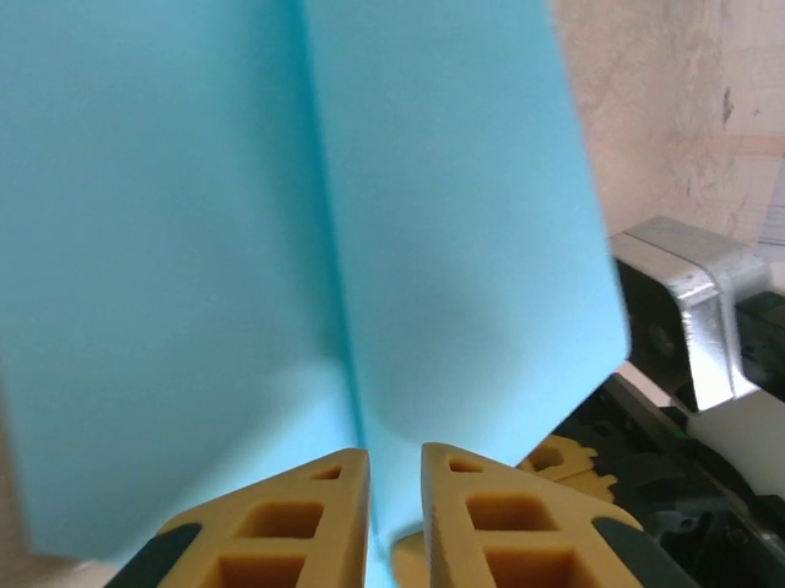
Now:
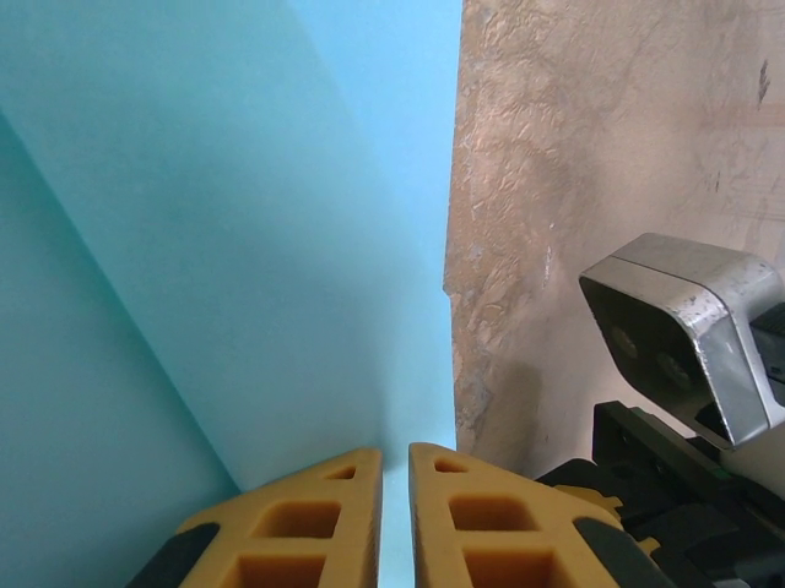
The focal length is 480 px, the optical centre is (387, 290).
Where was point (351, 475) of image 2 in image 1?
on the gripper
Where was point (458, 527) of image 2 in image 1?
on the gripper
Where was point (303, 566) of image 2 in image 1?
on the gripper
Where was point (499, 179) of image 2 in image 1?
hidden
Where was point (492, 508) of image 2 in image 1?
on the gripper
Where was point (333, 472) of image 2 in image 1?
on the gripper
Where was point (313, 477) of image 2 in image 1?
on the gripper
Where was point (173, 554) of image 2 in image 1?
on the gripper
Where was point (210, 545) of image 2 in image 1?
on the gripper
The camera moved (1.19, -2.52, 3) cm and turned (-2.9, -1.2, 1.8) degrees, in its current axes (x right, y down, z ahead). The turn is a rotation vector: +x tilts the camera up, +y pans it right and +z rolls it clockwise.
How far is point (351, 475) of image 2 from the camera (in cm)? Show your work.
Match in image 1: it moves with the camera, so can't triangulate
Depth ≈ 8.0 cm
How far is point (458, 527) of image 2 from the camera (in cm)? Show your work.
Match in image 1: it moves with the camera, so can't triangulate
Depth ≈ 7.0 cm
